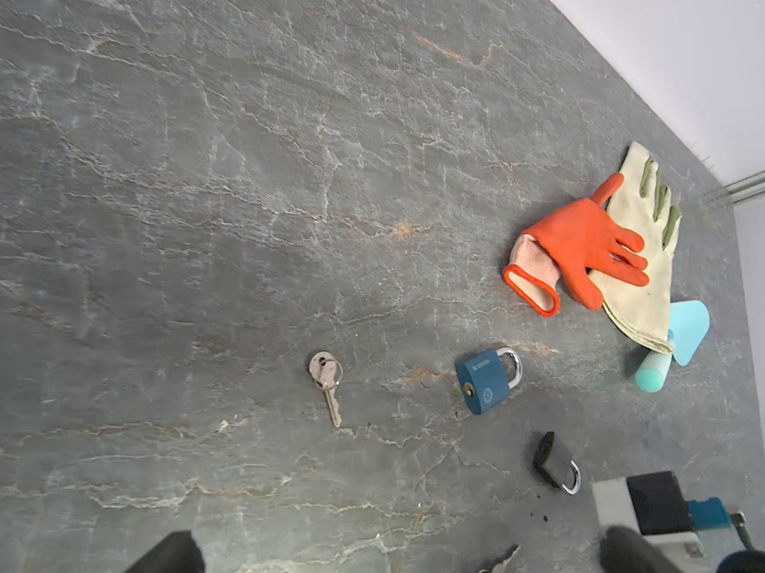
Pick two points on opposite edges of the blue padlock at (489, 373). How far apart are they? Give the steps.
True span ≈ 4.0 cm
Edge pixels: (479, 352), (503, 402)
Span in the image = √((503 − 479)² + (402 − 352)²) = 55 px
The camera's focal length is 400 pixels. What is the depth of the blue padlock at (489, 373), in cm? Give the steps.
Distance = focal length × true span / span in the image = 400 × 4.0 / 55 = 29.1 cm
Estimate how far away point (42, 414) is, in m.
0.173
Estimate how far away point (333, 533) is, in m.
0.232
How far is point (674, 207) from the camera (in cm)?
54.1
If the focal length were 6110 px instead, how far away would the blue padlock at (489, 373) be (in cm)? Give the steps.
Distance = focal length × true span / span in the image = 6110 × 4.0 / 55 = 444.4 cm
